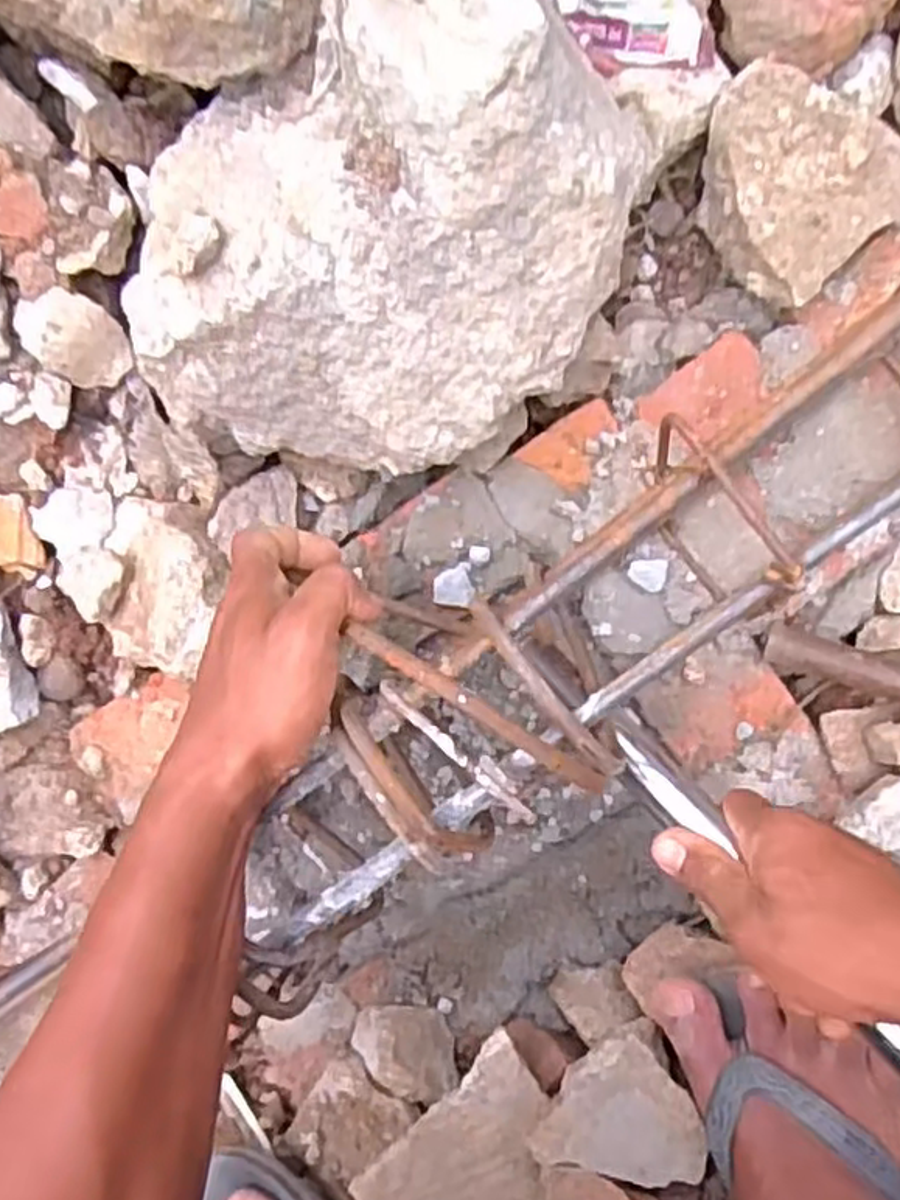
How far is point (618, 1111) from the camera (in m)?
0.531
